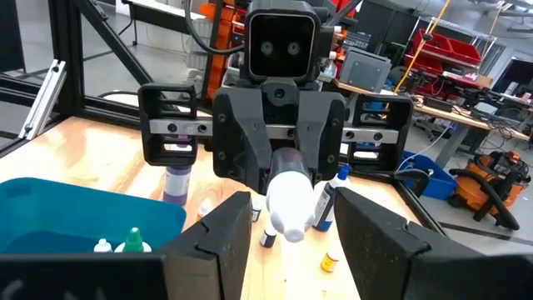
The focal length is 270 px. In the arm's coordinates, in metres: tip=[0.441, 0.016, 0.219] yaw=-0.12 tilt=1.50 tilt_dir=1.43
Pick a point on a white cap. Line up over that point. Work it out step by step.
White cap: at (289, 191)
Going straight down, the gripper lands at: (294, 197)
Gap right in the picture: about -0.006 m
Gap up in the picture: about -0.013 m (measured in the arm's xy plane; from this camera angle, the point appears above the landing spot)
Picture right, in the arm's axes = (cos(yaw), sin(yaw)) = (cos(-0.12), sin(-0.12)) = (0.993, -0.120)
Picture up, in the arm's axes = (-sin(yaw), cos(yaw)) = (0.120, 0.993)
Move = gap right * picture right + gap up * picture up = -0.006 * (0.993, -0.120) + (-0.013) * (0.120, 0.993) = (-0.008, -0.012) m
Target = tip + move = (0.441, 0.016) + (-0.008, -0.012) = (0.433, 0.004) m
Length of the move = sqrt((-0.008)^2 + (-0.012)^2) = 0.014 m
Already lined up (within 0.02 m)? 0.014 < 0.02, so yes
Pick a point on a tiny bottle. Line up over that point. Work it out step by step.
Tiny bottle: at (325, 213)
Going straight down, the gripper lands at: (294, 197)
Gap right in the picture: about 0.123 m
Gap up in the picture: about 0.249 m (measured in the arm's xy plane; from this camera angle, the point appears below the landing spot)
Picture right, in the arm's axes = (cos(yaw), sin(yaw)) = (cos(-0.12), sin(-0.12)) = (0.993, -0.120)
Picture up, in the arm's axes = (-sin(yaw), cos(yaw)) = (0.120, 0.993)
Move = gap right * picture right + gap up * picture up = 0.123 * (0.993, -0.120) + 0.249 * (0.120, 0.993) = (0.152, 0.232) m
Target = tip + move = (0.441, 0.016) + (0.152, 0.232) = (0.593, 0.248) m
Length of the move = sqrt(0.152^2 + 0.232^2) = 0.277 m
Already lined up (within 0.02 m)? 0.277 >= 0.02, so no
